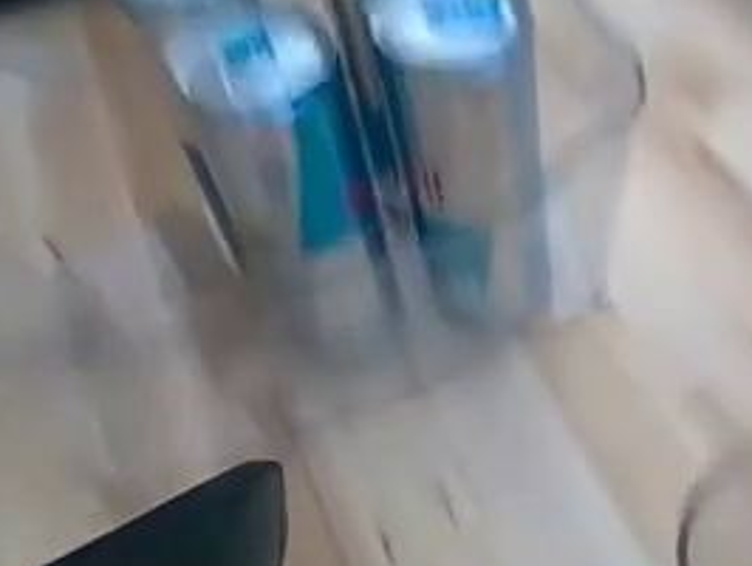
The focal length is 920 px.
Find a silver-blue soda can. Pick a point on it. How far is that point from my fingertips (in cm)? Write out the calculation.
Where the fingertips would meet: at (575, 504), depth ≈ 10.9 cm
Silver-blue soda can: at (255, 60), depth ≈ 29.6 cm
Forward = object depth - fingertip depth = 29.6 - 10.9 = 18.7 cm
Right of the fingertips ≈ -8.5 cm
Down from the fingertips ≈ -11.1 cm
Straight-line distance = √(forward² + right² + down²) = √(18.7² + (-8.5)² + (-11.1)²) = 23.3 cm
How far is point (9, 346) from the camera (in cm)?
41.2
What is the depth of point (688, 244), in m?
0.408
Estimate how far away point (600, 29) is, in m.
0.505
